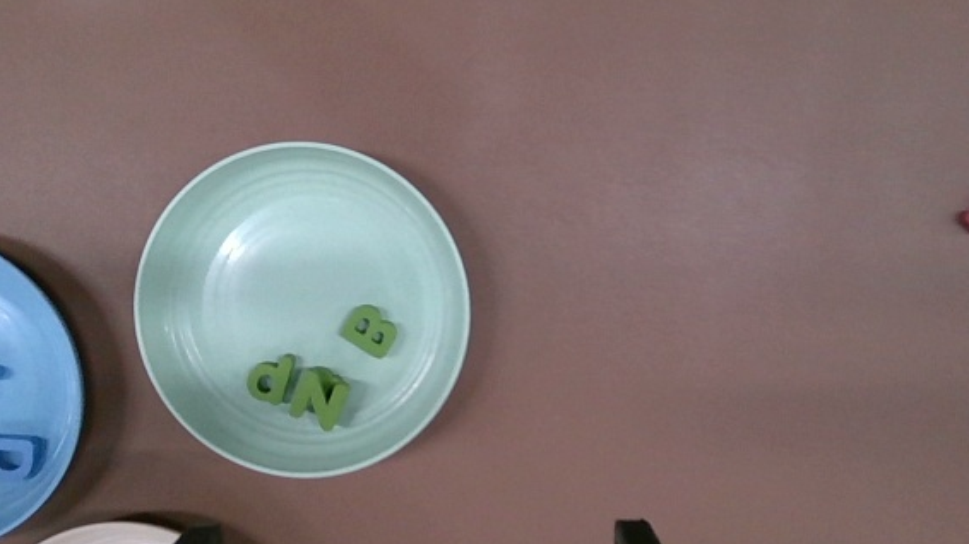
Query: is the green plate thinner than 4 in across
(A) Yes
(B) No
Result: (B)
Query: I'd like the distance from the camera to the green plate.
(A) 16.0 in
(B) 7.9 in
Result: (A)
